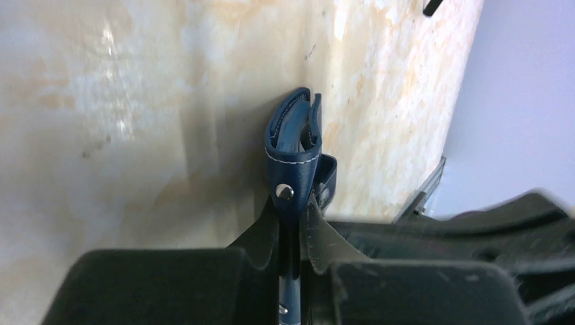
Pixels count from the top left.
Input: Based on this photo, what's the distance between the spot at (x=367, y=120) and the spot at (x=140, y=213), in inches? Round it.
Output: 8
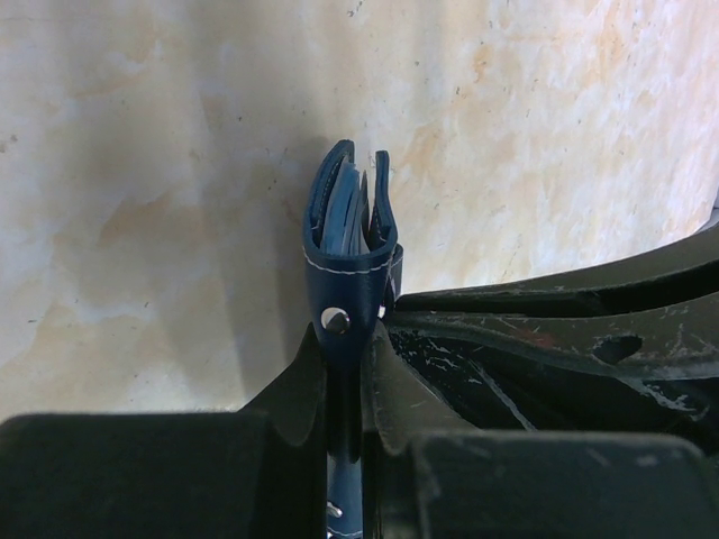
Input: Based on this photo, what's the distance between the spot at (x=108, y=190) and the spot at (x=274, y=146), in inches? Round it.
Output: 2
